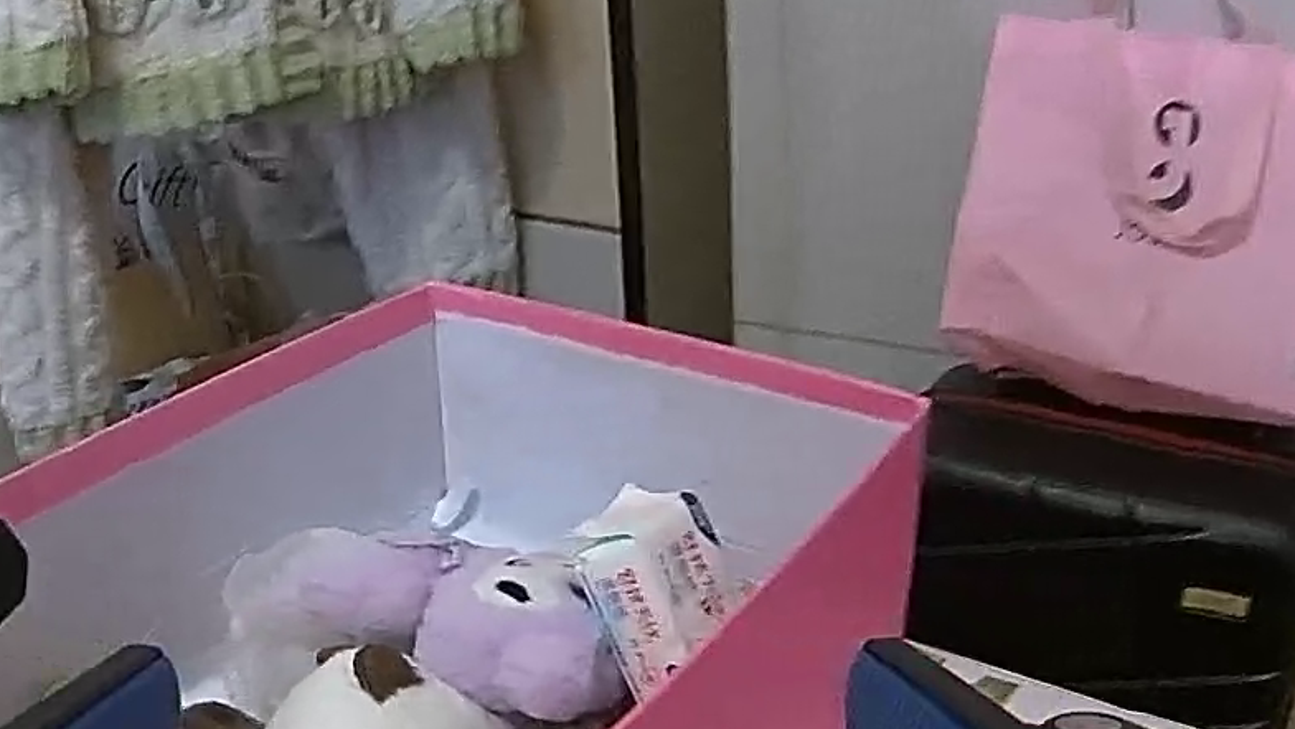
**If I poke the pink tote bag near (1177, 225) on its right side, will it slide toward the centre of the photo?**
yes

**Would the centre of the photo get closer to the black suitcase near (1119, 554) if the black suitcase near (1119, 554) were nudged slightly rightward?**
no

